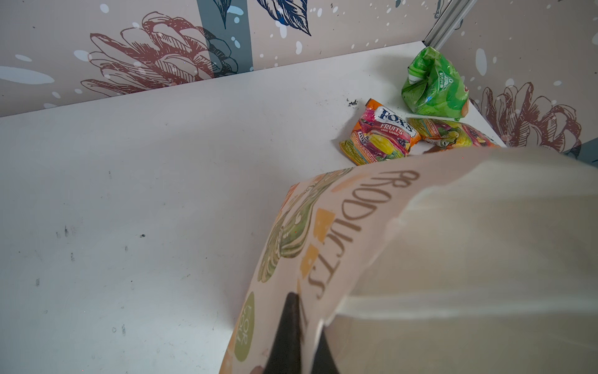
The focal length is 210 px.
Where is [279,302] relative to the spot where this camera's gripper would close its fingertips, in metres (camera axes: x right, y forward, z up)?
(-0.008, 0.008, -0.004)

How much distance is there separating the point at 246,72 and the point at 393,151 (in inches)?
13.63

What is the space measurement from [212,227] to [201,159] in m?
0.12

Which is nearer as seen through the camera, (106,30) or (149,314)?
(149,314)

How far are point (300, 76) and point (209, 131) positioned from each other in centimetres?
23.8

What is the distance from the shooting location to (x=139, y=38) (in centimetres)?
34.8

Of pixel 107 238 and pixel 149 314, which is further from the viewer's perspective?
pixel 107 238

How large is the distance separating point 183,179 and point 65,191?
0.532ft

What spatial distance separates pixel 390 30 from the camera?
564 millimetres

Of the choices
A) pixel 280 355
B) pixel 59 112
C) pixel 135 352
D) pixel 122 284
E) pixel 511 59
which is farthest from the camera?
pixel 511 59

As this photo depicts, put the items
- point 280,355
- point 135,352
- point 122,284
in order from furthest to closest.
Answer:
point 122,284, point 135,352, point 280,355

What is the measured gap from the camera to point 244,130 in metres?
0.41

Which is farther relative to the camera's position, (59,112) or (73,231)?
(59,112)

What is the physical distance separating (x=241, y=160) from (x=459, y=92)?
47.2cm

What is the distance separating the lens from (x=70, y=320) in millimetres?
261

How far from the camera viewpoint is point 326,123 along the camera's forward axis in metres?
0.45

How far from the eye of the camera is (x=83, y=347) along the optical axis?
0.832ft

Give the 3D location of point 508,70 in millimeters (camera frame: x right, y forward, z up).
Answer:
(522, 521, 259)

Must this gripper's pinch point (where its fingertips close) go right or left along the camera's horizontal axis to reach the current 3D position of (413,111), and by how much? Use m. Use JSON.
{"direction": "right", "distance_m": 0.277}

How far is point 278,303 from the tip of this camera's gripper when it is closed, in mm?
13

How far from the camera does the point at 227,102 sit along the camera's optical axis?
0.42 metres

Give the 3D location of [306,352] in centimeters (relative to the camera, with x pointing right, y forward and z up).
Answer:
(0.3, 6.5, -4.9)

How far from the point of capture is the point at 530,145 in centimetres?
52.7

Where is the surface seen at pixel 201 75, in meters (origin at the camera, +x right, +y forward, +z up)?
(-0.201, 0.441, 0.209)

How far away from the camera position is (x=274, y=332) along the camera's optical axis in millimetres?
98

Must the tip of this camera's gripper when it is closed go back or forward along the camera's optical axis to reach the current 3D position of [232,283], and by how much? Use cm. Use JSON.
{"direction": "forward", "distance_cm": 21.1}
